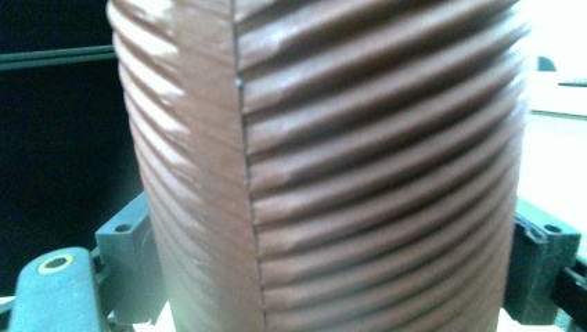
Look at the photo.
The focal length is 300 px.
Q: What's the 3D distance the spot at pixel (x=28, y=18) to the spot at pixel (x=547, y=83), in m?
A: 1.988 meters
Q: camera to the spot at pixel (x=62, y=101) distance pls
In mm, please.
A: 977 millimeters
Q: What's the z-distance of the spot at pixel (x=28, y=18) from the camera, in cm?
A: 86.8 centimeters
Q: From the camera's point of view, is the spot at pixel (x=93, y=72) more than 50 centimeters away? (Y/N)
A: Y
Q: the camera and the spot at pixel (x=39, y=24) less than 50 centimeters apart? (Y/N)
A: N
